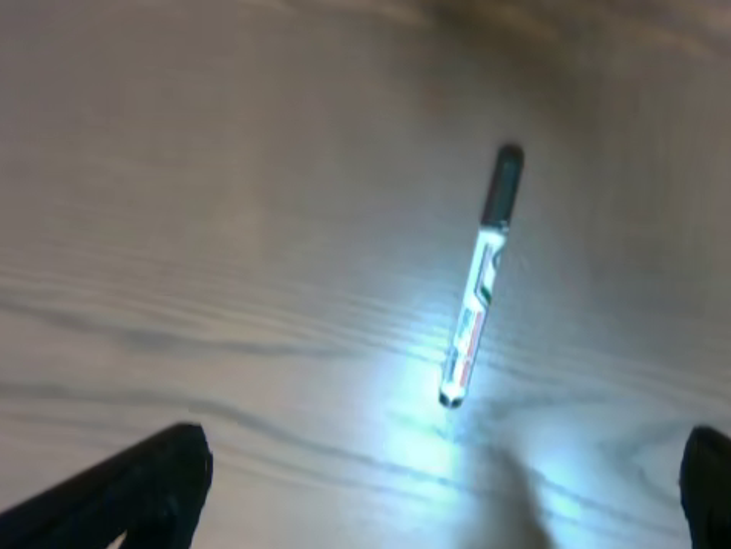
TCP to the black-and-white marker pen seen at (478, 284) along tool axis	6.1 in.
sideways move to the black-and-white marker pen seen at (478, 284)	0.8 in to the right.
